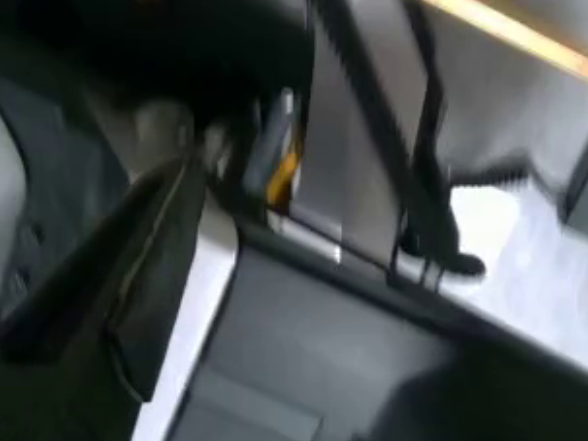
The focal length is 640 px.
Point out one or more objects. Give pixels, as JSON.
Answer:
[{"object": "gold bar handle", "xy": [561, 51]}]

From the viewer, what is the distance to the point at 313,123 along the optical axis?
502mm

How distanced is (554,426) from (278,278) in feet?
0.446

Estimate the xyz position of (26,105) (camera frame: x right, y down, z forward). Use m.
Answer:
(-0.123, -0.054, 0.316)

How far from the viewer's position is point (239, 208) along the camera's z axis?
295 millimetres

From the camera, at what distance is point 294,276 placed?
0.281 meters

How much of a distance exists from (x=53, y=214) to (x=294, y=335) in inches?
5.22

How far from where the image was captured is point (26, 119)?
0.318 m

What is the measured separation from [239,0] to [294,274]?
0.287 metres

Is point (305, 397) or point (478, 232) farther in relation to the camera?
point (478, 232)

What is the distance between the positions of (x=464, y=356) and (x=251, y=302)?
0.096 metres

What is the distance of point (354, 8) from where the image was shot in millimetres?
464

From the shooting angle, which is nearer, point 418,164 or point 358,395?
point 358,395

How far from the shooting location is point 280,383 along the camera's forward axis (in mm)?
296

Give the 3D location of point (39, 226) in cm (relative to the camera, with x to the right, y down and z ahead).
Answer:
(-12.1, 0.2, 33.1)

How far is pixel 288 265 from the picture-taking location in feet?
0.920

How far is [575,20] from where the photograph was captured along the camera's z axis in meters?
0.650

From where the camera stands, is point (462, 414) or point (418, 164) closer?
point (462, 414)
